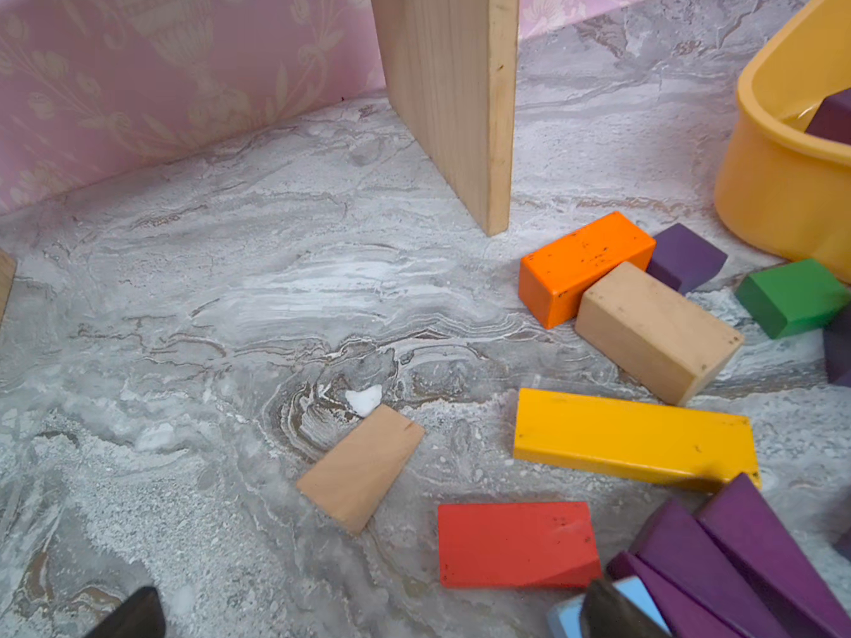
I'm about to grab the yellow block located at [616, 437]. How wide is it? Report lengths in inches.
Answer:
1.2 in
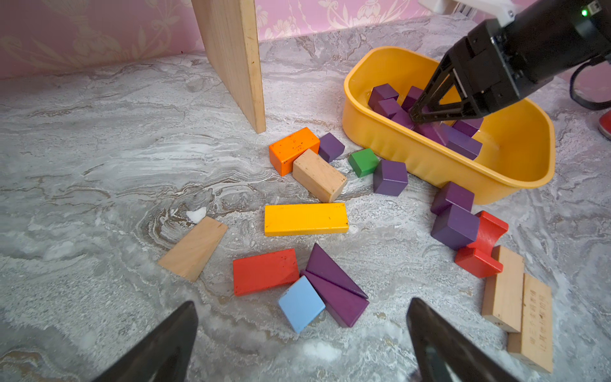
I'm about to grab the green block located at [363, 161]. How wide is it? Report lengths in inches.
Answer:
1.3 in
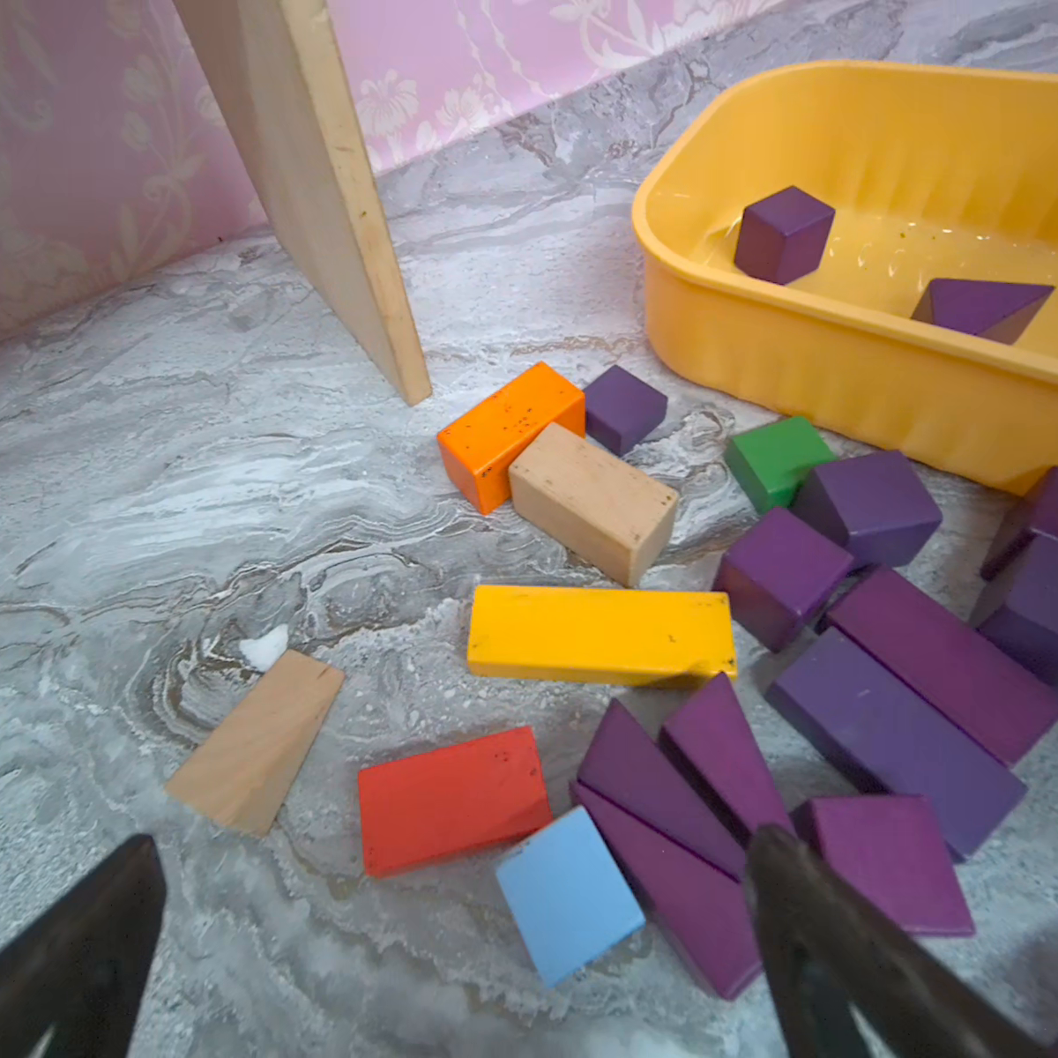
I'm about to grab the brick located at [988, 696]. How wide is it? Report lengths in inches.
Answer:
1.1 in
